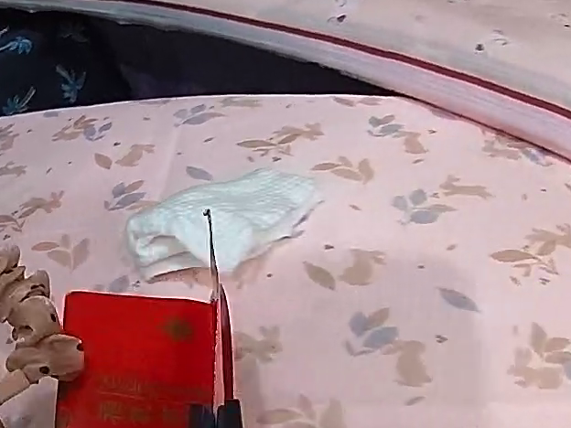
On a centred gripper, which side is a bumper pad against the pink speckled cover located at (x=468, y=358) least needed, left or right?
Left
To shove the pink speckled cover located at (x=468, y=358) toward the middle of the image, which side of it do you press on, right or left?
Right
